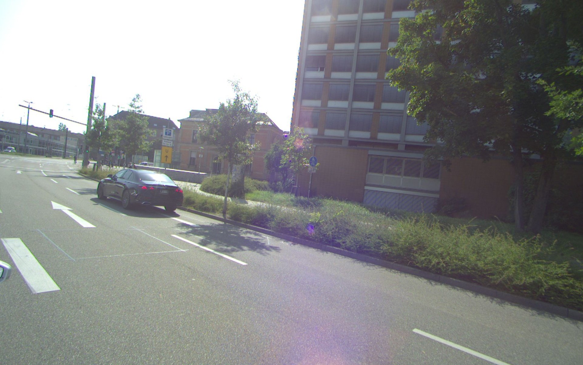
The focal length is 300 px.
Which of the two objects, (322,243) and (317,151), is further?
(317,151)

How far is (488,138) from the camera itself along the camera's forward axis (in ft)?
37.4

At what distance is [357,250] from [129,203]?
26.4 feet

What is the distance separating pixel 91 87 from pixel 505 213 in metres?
43.1

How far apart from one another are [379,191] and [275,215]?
1738 cm

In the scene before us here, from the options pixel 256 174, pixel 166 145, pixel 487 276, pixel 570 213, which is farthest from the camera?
pixel 256 174

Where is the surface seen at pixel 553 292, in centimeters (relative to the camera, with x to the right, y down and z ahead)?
(462, 173, 532)

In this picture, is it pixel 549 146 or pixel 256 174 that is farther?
pixel 256 174

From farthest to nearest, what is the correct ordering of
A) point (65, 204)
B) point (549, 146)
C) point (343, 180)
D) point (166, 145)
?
point (343, 180), point (166, 145), point (549, 146), point (65, 204)

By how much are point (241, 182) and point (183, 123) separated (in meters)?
44.2

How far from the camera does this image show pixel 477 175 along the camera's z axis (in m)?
22.6

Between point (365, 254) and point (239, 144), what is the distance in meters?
7.24

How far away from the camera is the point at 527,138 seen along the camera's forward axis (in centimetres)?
1125

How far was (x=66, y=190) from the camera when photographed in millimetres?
14716

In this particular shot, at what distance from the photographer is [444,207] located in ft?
71.7

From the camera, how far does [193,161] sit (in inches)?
2356

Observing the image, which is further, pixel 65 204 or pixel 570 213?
pixel 570 213

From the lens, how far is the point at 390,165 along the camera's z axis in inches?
986

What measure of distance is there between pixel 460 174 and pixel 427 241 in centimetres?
1871

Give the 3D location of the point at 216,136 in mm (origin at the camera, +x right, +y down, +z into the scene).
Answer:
(-3090, -2136, 12196)

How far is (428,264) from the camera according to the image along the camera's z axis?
6552mm

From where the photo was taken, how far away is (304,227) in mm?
9003

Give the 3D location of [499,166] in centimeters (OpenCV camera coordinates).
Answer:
(1525, -173, 2209)
